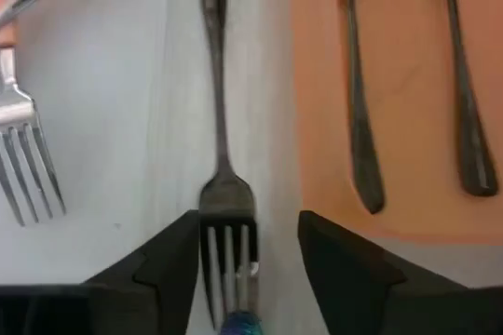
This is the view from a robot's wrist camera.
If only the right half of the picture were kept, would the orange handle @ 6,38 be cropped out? yes
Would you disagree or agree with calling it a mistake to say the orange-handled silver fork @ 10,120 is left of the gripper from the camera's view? disagree
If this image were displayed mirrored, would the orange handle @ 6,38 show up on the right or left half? right
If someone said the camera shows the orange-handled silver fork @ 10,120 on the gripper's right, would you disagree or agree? disagree
